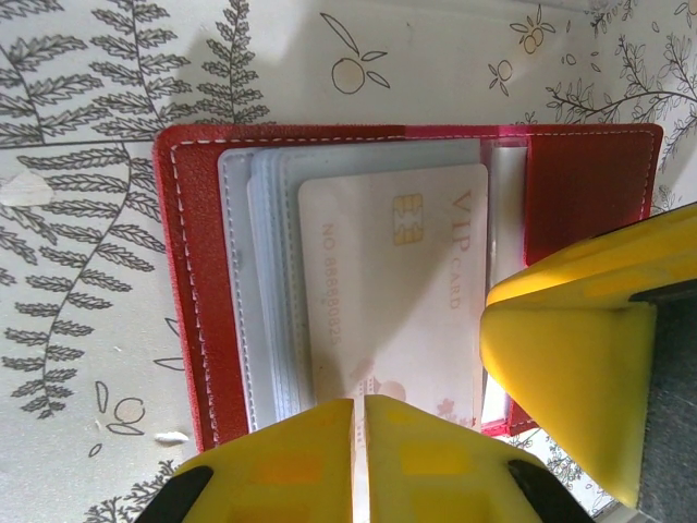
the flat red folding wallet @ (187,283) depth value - 3.4 inches.
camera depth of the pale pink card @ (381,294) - 3.8 inches.
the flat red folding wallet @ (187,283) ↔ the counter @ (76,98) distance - 1.5 inches.
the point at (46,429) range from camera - 3.2 inches.
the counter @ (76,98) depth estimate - 2.9 inches.
